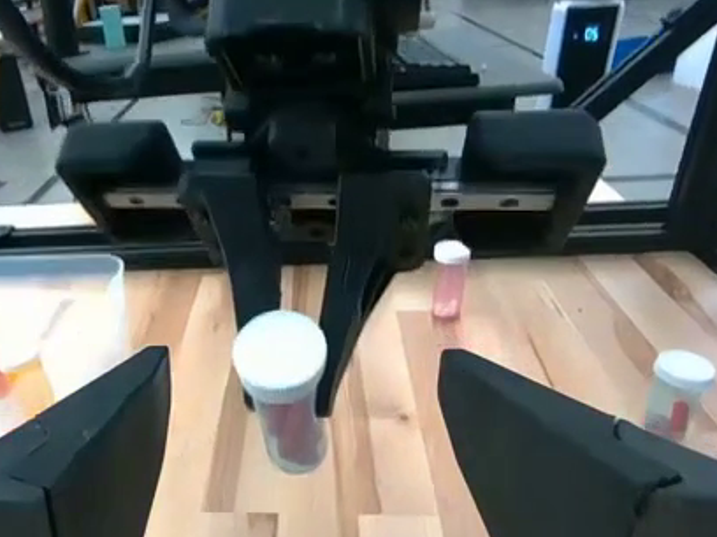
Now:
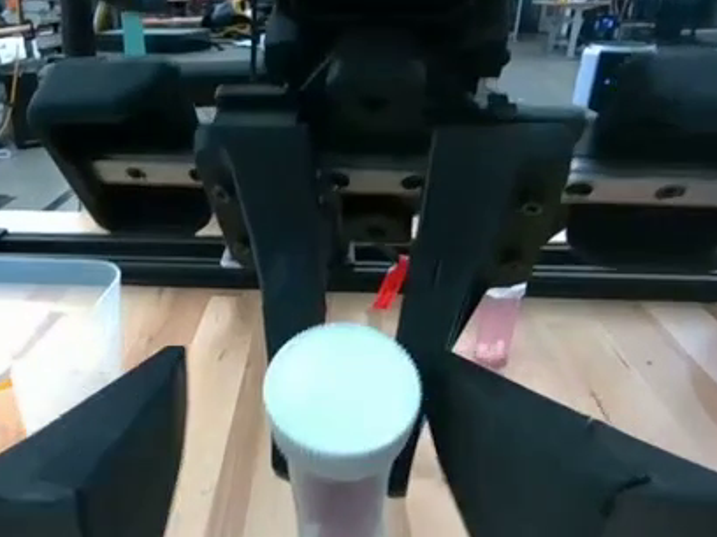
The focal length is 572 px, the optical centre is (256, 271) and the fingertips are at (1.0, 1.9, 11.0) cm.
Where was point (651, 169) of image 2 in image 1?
[496, 187]
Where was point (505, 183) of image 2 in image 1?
[390, 209]
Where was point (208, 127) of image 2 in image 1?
[188, 174]
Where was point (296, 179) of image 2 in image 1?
[251, 210]
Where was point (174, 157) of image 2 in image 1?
[164, 188]
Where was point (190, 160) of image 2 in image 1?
[176, 192]
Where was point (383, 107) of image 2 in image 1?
[309, 156]
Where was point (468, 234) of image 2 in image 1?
[365, 248]
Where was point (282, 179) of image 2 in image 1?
[241, 217]
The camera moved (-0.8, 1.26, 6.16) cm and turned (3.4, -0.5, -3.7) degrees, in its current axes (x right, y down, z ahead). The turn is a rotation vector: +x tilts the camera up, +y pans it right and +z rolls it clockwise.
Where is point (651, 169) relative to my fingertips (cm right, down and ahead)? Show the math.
In image 1: (496, 187)
Lens distortion: small
With the camera's turn undone = (496, 187) rotated by (-3.4, 0.5, 3.7) degrees = (504, 237)
Parallax in x = 504 − 651 = -147 px
Pixels from centre = 504 − 256 = 248 px
Depth = (focal length × move right − pixels from centre × move ahead) / parallax = (572 × (-0.8) − 248 × 6.16) / (-147) = (-457.6 − 1527.68) / (-147) = -1985.28 / (-147) = 13.5 cm
Right of the camera ≈ 9.5 cm
Down from the camera ≈ -2.5 cm
Offset = (right, down, depth) − fingertips = (9.5, -2.5, 13.5) − (1.0, 1.9, 11.0) = (8.5, -4.4, 2.5) cm
Between the fingers? no
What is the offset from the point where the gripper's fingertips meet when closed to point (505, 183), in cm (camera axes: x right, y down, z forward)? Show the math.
In image 1: (390, 209)
Lens distortion: small
With the camera's turn undone = (390, 209) rotated by (-3.4, 0.5, 3.7) degrees = (397, 252)
Parallax in x = 397 − 505 = -108 px
Pixels from centre = 397 − 256 = 141 px
Depth = (focal length × move right − pixels from centre × move ahead) / parallax = (572 × (-0.8) − 141 × 6.16) / (-108) = (-457.6 − 868.56) / (-108) = -1326.16 / (-108) = 12.3 cm
Right of the camera = (x − centre x) × depth / focal length = (505 − 256) × 12.3 / 572 = 5.4 cm
Down from the camera = (y − centre y) × depth / focal length = (183 − 271) × 12.3 / 572 = -1.9 cm
Offset = (right, down, depth) − fingertips = (5.4, -1.9, 12.3) − (1.0, 1.9, 11.0) = (4.4, -3.8, 1.3) cm
Between the fingers? no
